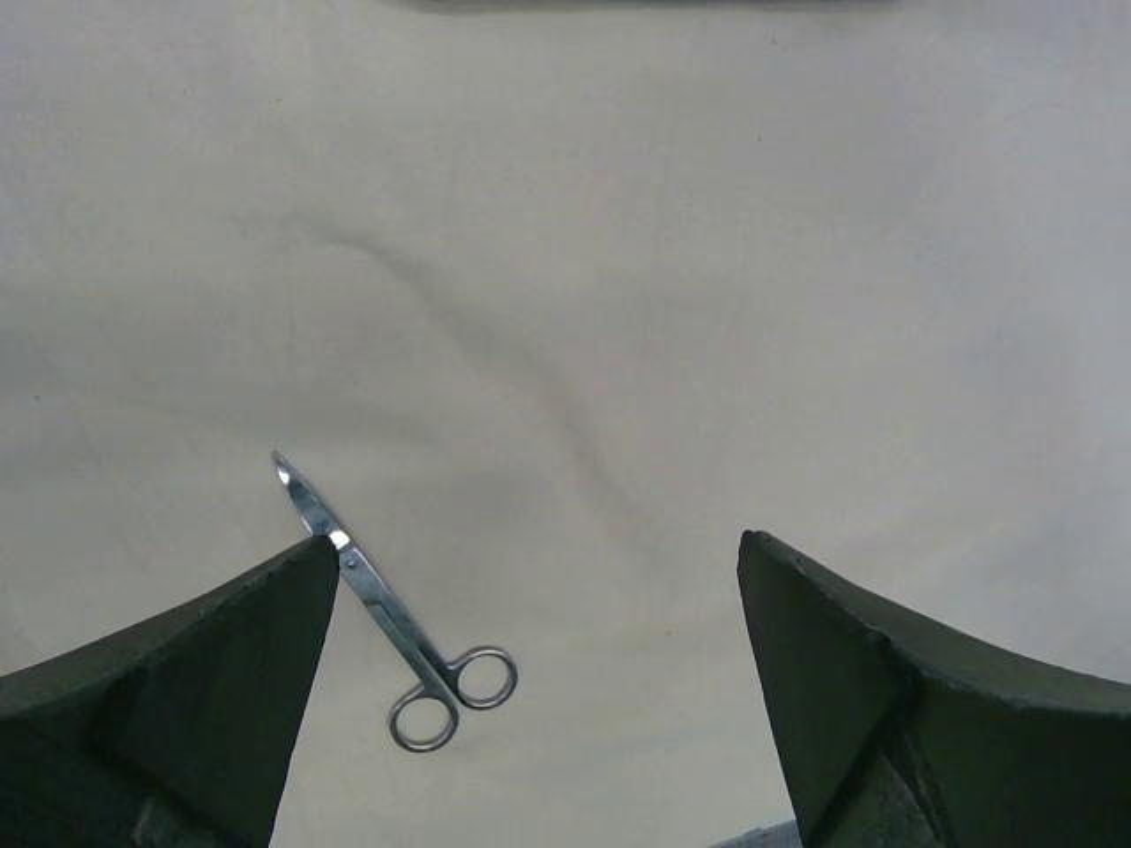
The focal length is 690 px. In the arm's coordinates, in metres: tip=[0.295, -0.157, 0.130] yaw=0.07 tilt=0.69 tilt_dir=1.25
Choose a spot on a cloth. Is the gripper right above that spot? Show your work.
Cloth: at (591, 290)
Spot straight below the gripper: (458, 434)
Gap right in the picture: about 0.051 m
Gap up in the picture: about 0.053 m
Picture right, in the arm's axes = (cos(yaw), sin(yaw)) = (cos(0.07), sin(0.07)) = (0.998, 0.070)
Picture up, in the arm's axes = (-sin(yaw), cos(yaw)) = (-0.070, 0.998)
Move = gap right * picture right + gap up * picture up = 0.051 * (0.998, 0.070) + 0.053 * (-0.070, 0.998) = (0.047, 0.056) m
Goal = tip + move = (0.295, -0.157) + (0.047, 0.056) = (0.342, -0.101) m
Distance to move = sqrt(0.047^2 + 0.056^2) = 0.073 m
Lined up (within 0.02 m)? 0.073 >= 0.02, so no
